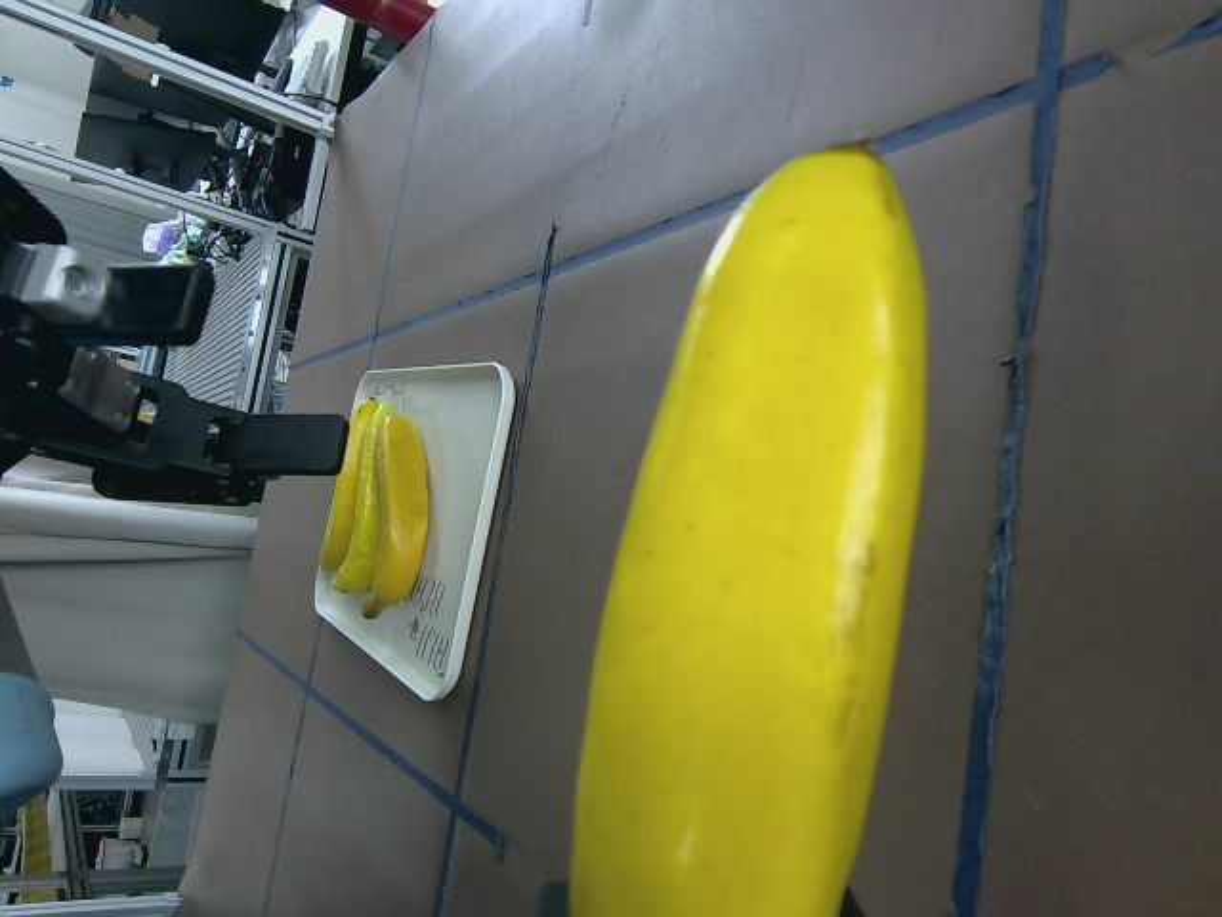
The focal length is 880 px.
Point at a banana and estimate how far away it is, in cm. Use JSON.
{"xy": [745, 663], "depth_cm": 11.0}
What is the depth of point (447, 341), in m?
0.82
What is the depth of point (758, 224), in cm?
13.8
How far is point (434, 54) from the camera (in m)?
1.03
